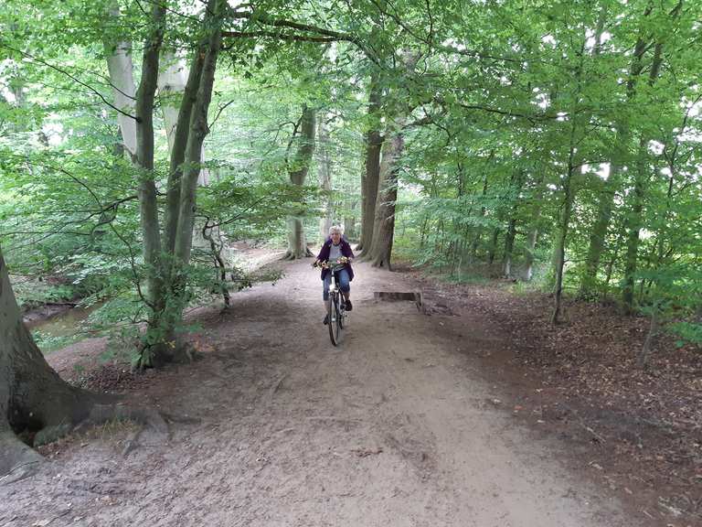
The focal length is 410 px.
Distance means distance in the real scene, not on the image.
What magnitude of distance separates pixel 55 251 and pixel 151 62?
336 centimetres

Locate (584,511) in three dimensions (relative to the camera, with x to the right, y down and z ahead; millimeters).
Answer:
(1739, 1848, 3066)

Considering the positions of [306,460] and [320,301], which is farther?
[320,301]

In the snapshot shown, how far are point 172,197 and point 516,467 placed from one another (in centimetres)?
551

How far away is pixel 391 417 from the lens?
450 cm

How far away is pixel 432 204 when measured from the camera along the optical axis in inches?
478

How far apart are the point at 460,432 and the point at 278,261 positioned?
14347 mm

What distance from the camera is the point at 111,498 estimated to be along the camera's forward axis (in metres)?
3.14

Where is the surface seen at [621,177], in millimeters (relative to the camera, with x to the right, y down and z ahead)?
(4450, -1408, 6785)

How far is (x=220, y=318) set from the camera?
8.42 meters

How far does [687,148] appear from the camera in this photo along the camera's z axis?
5.43 metres

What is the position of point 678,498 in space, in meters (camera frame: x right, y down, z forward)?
(2.53, 1.81, 3.18)

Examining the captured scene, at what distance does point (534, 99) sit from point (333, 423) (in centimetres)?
601

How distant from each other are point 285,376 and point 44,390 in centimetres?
270

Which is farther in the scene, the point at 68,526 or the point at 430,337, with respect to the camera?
the point at 430,337

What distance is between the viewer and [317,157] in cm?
1798

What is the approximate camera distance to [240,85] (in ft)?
44.9

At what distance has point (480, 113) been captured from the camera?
246 inches

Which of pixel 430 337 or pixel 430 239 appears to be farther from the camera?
pixel 430 239

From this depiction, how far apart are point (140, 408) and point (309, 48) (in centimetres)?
570

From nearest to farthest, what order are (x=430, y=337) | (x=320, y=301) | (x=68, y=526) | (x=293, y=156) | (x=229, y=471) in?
(x=68, y=526) → (x=229, y=471) → (x=430, y=337) → (x=320, y=301) → (x=293, y=156)

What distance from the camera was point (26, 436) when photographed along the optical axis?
3.73 m

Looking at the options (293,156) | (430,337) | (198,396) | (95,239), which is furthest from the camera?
(293,156)
